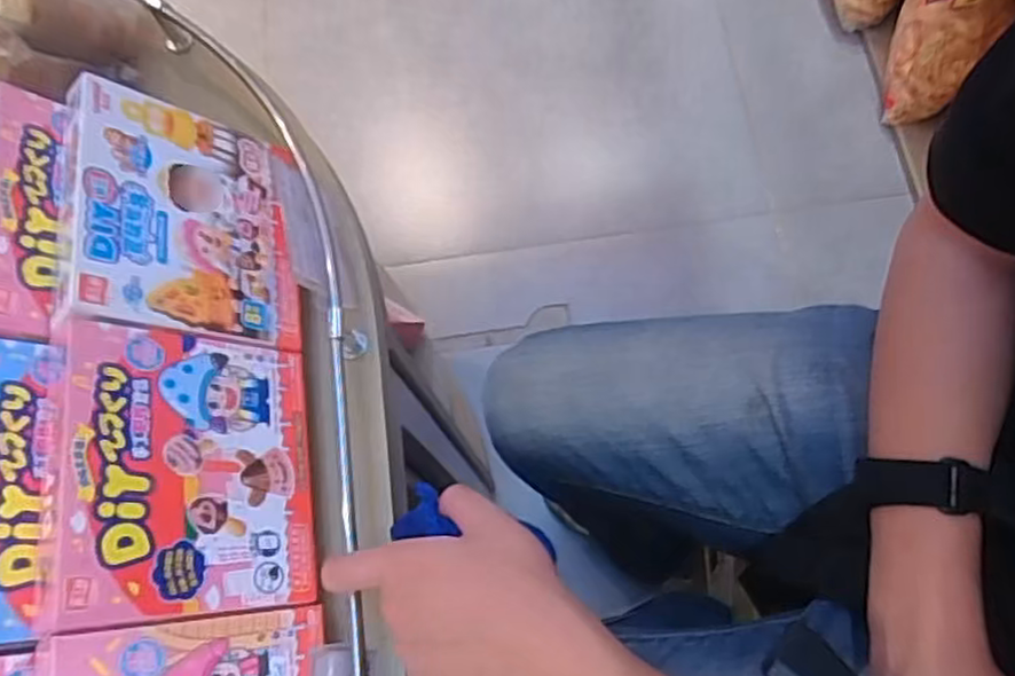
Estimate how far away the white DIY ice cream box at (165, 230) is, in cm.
46.5
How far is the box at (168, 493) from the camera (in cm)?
41.5
